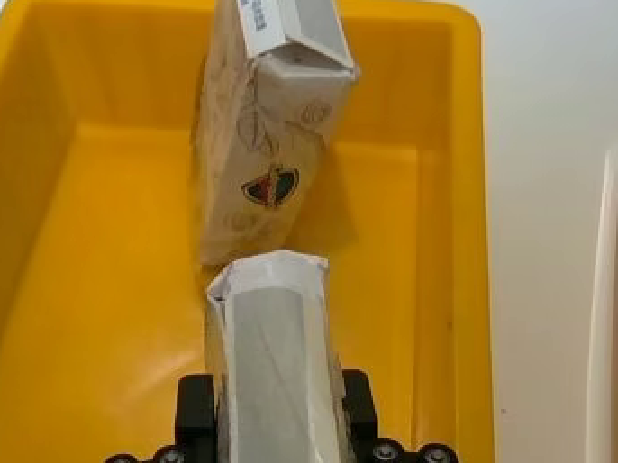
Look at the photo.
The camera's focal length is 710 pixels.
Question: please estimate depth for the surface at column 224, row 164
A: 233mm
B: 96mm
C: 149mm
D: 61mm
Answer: A: 233mm

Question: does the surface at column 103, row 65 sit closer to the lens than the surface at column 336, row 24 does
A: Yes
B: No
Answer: B: No

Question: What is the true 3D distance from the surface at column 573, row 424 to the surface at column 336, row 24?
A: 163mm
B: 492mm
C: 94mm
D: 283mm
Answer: A: 163mm

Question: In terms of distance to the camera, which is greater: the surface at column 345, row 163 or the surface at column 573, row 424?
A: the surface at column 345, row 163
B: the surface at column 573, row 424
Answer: A: the surface at column 345, row 163

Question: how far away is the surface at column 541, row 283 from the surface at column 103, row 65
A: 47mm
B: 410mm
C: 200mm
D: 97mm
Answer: C: 200mm

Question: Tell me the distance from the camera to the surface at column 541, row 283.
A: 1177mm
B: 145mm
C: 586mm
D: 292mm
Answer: D: 292mm

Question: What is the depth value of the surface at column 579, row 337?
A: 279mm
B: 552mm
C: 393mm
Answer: A: 279mm

